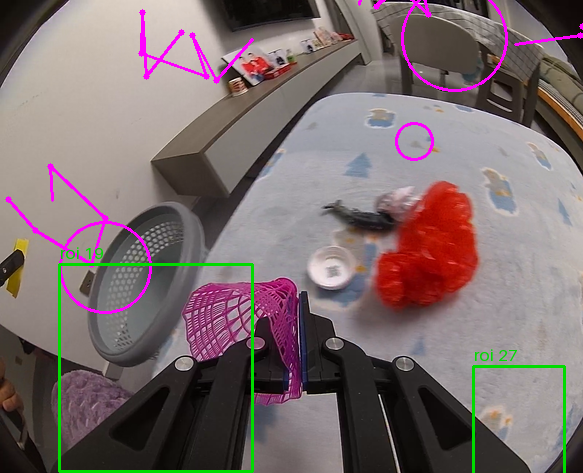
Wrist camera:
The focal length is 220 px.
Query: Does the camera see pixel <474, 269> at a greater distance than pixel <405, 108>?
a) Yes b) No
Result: b) No
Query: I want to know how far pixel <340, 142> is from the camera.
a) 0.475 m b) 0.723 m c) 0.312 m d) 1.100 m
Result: c) 0.312 m
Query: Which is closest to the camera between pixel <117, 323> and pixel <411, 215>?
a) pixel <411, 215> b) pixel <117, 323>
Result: a) pixel <411, 215>
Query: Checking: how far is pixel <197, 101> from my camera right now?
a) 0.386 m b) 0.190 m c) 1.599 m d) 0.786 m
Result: d) 0.786 m
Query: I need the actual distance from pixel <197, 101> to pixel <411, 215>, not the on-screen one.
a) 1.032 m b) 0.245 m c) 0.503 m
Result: a) 1.032 m
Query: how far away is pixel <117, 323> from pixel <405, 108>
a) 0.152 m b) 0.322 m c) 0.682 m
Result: c) 0.682 m
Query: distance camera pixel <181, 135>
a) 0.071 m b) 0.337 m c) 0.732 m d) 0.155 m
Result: c) 0.732 m
